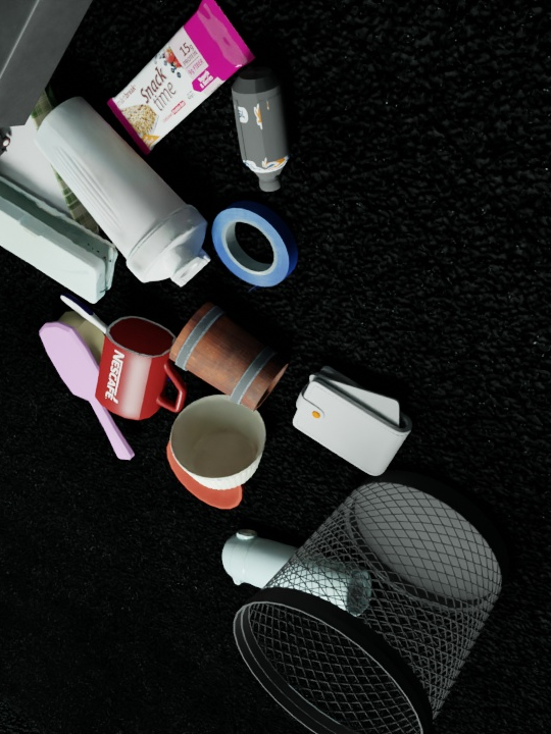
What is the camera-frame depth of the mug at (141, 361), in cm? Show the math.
Edge pixels: (139, 316), (139, 420)
Actual size across the view ~ 12.8 cm
Apparent size = 420 - 316 = 104 px
Focal length ~ 940 px
Distance = focal length * actual size / apparent size = 940 * 12.8 / 104 = 115.7 cm
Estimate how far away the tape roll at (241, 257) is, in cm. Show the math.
Edge pixels: (213, 244), (296, 244)
Actual size across the view ~ 8.5 cm
Apparent size = 296 - 213 = 83 px
Distance = focal length * actual size / apparent size = 940 * 8.5 / 83 = 96.3 cm
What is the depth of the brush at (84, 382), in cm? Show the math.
Edge pixels: (51, 321), (130, 459)
Actual size across the view ~ 22.0 cm
Apparent size = sqrt((130 - 51)**2 + (459 - 321)**2) = 159 px
Distance = focal length * actual size / apparent size = 940 * 22.0 / 159 = 130.1 cm
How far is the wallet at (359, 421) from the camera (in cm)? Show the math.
Edge pixels: (303, 389), (399, 450)
Actual size across the view ~ 12.1 cm
Apparent size = sqrt((399 - 303)**2 + (450 - 389)**2) = 114 px
Distance = focal length * actual size / apparent size = 940 * 12.1 / 114 = 99.8 cm
